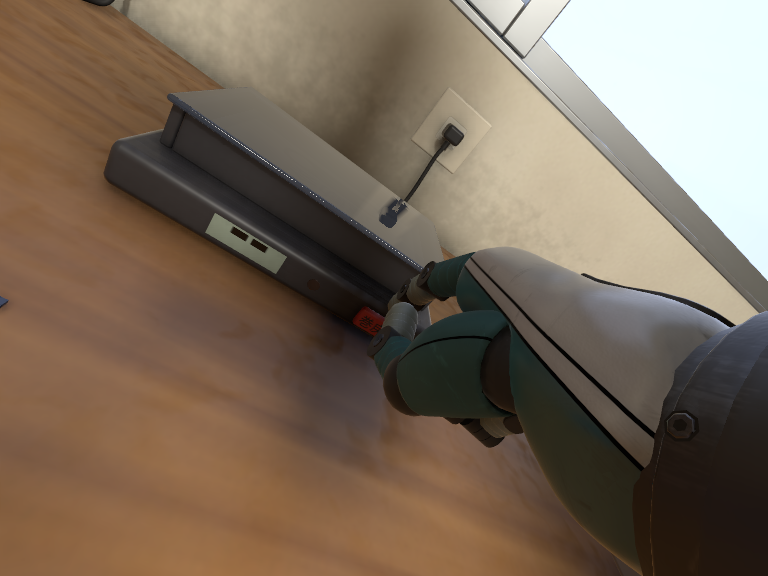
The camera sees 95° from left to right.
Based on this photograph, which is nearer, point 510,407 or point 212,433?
point 510,407

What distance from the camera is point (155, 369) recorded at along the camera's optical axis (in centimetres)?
15.1

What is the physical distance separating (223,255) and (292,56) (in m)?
0.365

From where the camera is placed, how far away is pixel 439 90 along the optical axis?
0.479 m

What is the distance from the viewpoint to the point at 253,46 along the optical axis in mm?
457

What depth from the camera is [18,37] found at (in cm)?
26.3

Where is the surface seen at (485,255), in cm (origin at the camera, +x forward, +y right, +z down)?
(12.4, 3.6, -1.1)

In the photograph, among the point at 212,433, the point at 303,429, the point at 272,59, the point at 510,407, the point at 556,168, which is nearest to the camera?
the point at 510,407

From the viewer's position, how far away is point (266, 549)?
0.424ft

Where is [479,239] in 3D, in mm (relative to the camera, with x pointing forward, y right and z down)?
(590, 160, -81)

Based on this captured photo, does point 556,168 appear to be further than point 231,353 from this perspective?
Yes

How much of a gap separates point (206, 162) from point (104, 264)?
0.091 m

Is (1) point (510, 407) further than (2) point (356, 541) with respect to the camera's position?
No

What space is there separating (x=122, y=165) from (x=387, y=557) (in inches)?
9.76

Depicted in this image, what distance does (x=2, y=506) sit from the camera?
98 mm

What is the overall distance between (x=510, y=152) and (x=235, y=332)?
0.477m

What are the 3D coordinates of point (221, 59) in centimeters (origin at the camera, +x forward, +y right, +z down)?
(46.5, -21.4, -30.2)

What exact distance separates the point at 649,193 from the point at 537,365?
631mm

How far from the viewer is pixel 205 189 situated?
217 millimetres

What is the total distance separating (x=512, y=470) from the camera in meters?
0.260

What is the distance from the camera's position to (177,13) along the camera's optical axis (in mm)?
441

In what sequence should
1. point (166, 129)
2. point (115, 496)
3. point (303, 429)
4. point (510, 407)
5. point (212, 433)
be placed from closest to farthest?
point (510, 407), point (115, 496), point (212, 433), point (303, 429), point (166, 129)
